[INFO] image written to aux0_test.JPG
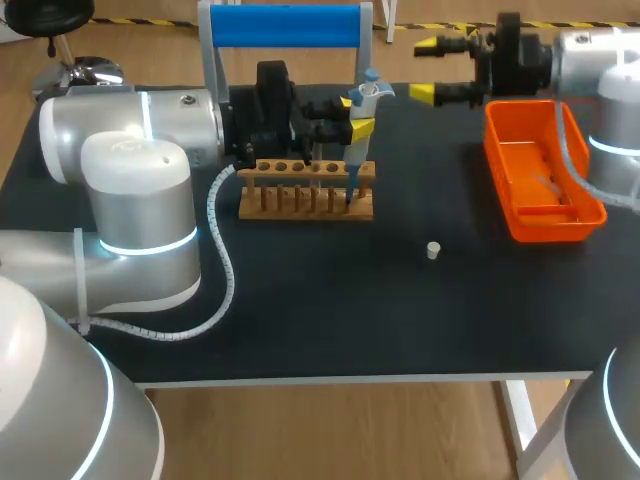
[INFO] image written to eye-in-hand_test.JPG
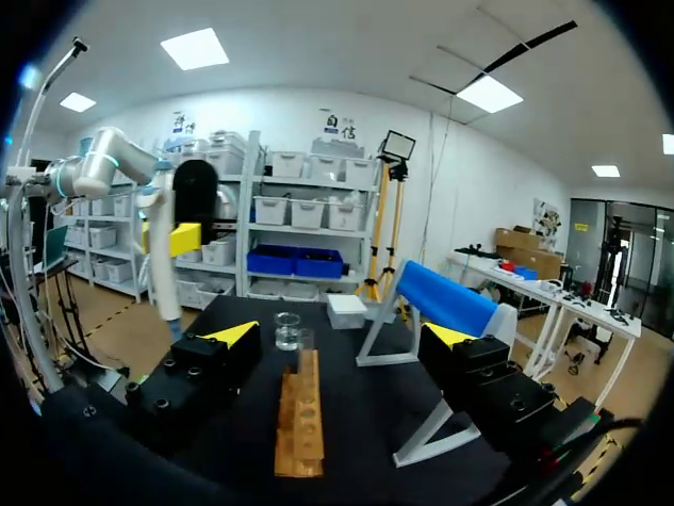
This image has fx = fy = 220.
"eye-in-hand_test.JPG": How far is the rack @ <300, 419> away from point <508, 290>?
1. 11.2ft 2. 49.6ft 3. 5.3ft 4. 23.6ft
1
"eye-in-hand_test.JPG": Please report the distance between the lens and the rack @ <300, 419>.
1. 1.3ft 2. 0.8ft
2
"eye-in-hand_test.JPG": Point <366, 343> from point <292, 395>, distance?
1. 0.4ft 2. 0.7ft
2
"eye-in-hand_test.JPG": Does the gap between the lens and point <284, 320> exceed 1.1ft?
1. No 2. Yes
2
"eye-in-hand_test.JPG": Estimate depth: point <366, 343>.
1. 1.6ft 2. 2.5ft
1
